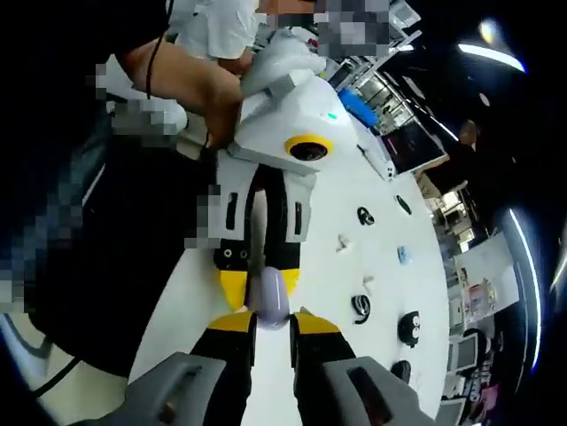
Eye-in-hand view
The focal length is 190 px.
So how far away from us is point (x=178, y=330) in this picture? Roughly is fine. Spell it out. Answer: Eleven centimetres
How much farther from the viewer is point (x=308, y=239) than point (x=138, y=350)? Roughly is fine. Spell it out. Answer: Fourteen centimetres
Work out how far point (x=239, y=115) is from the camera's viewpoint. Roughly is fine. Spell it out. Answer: Ten centimetres
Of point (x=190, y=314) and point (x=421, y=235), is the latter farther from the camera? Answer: Yes
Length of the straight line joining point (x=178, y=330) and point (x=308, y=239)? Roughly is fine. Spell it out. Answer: Seventeen centimetres
